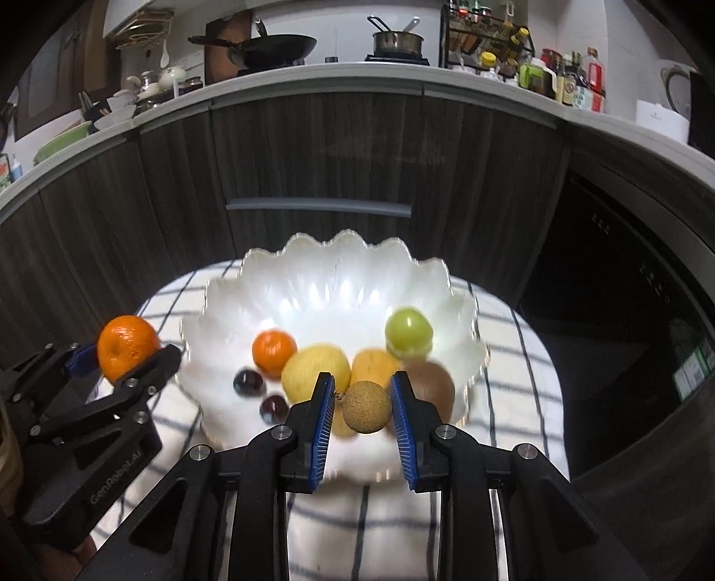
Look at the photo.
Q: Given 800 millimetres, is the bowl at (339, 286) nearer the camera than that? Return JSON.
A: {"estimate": true}
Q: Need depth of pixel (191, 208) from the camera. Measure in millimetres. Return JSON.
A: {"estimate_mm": 793}
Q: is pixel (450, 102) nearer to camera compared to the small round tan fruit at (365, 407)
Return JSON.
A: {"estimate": false}
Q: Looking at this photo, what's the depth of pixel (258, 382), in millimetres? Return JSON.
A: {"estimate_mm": 238}
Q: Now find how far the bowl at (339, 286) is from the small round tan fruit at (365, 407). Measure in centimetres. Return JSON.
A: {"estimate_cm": 24.8}
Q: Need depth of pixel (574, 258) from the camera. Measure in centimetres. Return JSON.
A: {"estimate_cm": 50.1}
